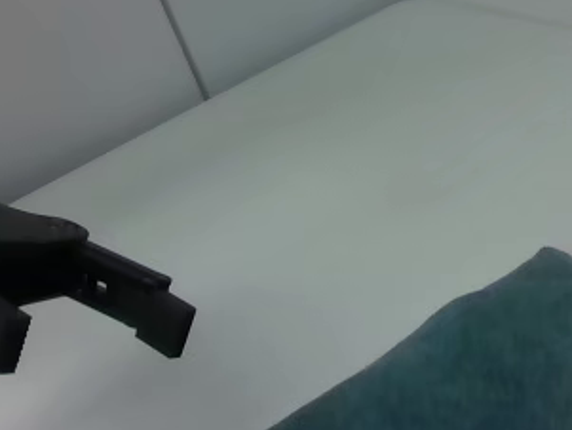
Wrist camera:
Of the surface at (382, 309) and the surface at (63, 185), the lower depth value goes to the surface at (382, 309).
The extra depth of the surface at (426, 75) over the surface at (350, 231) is 16.0 cm.
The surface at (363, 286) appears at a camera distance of 58.8 cm.
